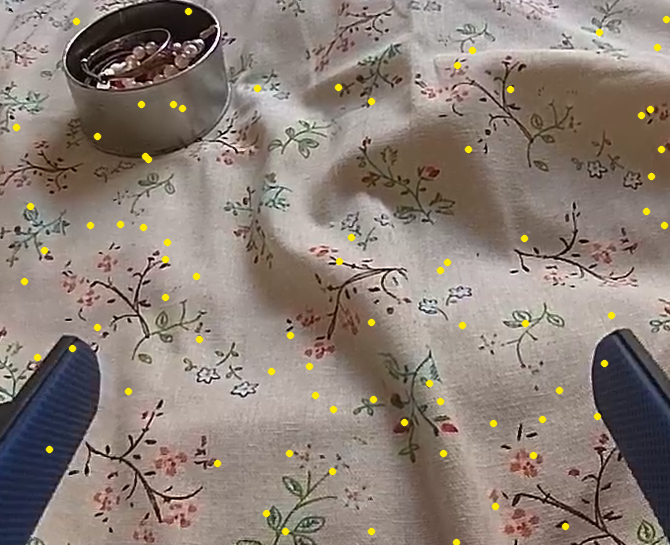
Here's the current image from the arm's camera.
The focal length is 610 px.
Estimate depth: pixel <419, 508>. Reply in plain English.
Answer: Pixel <419, 508> has a depth from the camera of 178 millimetres.
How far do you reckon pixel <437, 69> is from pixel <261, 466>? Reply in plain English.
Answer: The vector from pixel <437, 69> to pixel <261, 466> has a length of 209 millimetres.
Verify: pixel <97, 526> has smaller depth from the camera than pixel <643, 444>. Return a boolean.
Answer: false
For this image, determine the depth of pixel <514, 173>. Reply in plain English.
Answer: Pixel <514, 173> is at a depth of 265 millimetres.
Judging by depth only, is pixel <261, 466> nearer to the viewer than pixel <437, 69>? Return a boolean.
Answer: true
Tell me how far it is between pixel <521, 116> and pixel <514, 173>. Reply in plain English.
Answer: The estimated distance from pixel <514, 173> to pixel <521, 116> is 30 millimetres.
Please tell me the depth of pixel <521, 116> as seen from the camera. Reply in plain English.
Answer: The photo places pixel <521, 116> at a depth of 272 millimetres.
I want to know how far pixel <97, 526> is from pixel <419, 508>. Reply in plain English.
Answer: A straight line from pixel <97, 526> to pixel <419, 508> would be 106 millimetres long.
